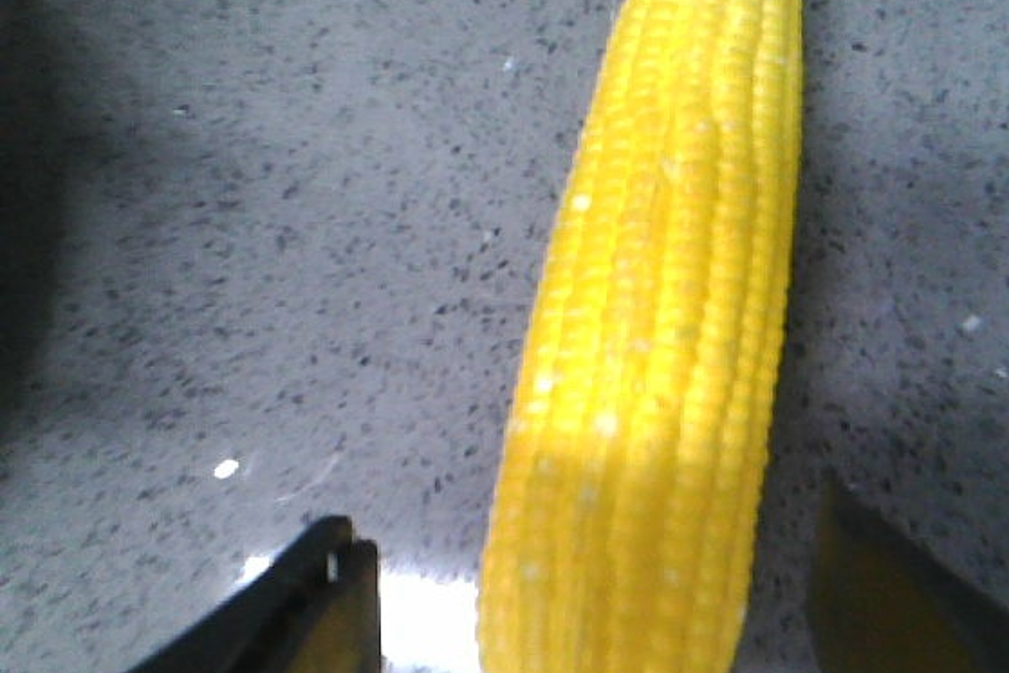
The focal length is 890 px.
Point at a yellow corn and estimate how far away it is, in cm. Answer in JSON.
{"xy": [616, 563], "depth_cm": 15.8}
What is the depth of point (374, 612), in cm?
11.4
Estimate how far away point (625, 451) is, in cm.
16.1
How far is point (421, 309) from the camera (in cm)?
21.9
